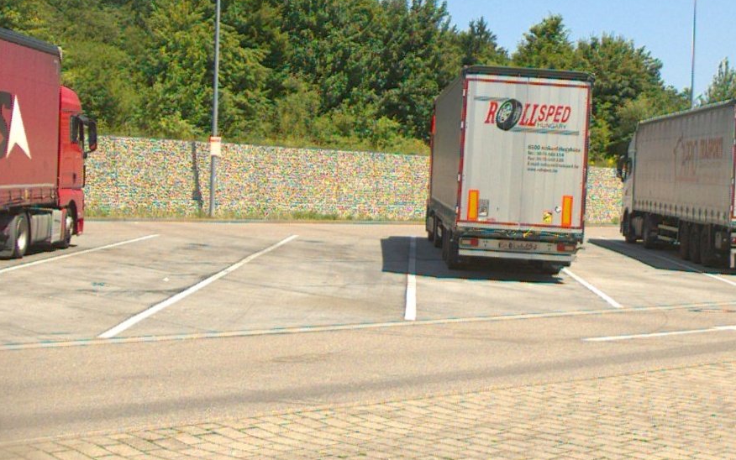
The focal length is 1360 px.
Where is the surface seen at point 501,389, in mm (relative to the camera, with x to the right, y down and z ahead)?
(1002, 1150, 10177)

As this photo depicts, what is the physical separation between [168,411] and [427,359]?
170 inches

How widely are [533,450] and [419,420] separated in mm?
1176

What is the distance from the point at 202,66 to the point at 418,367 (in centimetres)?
3975

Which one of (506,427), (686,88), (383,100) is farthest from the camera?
(686,88)

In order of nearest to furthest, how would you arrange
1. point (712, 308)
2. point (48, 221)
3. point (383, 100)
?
point (712, 308)
point (48, 221)
point (383, 100)

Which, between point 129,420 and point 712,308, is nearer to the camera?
point 129,420

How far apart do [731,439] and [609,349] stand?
20.6 feet

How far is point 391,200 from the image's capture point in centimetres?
5509

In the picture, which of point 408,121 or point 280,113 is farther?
point 408,121

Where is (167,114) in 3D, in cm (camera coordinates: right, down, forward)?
(-749, -410, 5114)

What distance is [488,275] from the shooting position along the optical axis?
1081 inches

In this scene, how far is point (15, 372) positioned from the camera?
12.2 meters

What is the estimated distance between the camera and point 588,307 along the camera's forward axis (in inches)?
862

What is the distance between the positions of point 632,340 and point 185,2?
140 ft

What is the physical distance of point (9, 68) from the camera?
24955 mm

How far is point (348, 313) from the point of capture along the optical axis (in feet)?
63.2

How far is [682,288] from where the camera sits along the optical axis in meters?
26.7

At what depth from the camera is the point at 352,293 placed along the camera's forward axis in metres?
22.4

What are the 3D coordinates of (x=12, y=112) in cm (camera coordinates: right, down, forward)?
(-649, -206, 2517)

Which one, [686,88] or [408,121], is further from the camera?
[686,88]

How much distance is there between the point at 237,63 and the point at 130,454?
1841 inches

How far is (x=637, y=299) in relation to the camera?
78.0ft
